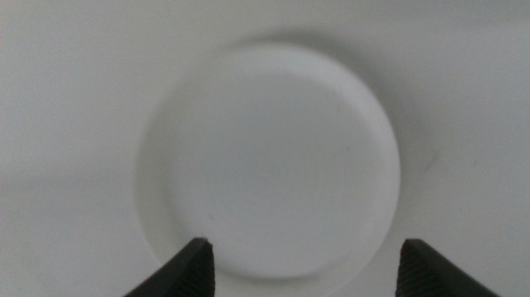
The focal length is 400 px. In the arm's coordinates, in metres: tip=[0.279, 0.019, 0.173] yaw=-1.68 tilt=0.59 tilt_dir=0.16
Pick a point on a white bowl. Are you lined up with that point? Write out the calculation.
White bowl: at (267, 173)
Spot straight below the gripper: (333, 259)
Gap right in the image ≈ -0.045 m
Gap up in the image ≈ 0.059 m
Image right, in the arm's axes = (cos(yaw), sin(yaw)) = (cos(-1.68), sin(-1.68)) = (-0.109, -0.994)
Image up, in the arm's axes = (-sin(yaw), cos(yaw)) = (0.994, -0.109)
Move = gap right * image right + gap up * image up = -0.045 * (-0.109, -0.994) + 0.059 * (0.994, -0.109) = (0.064, 0.038) m
Target = tip + move = (0.279, 0.019) + (0.064, 0.038) = (0.343, 0.057) m
Distance to move = sqrt(0.064^2 + 0.038^2) = 0.074 m
Lined up (within 0.02 m)? 0.074 >= 0.02, so no
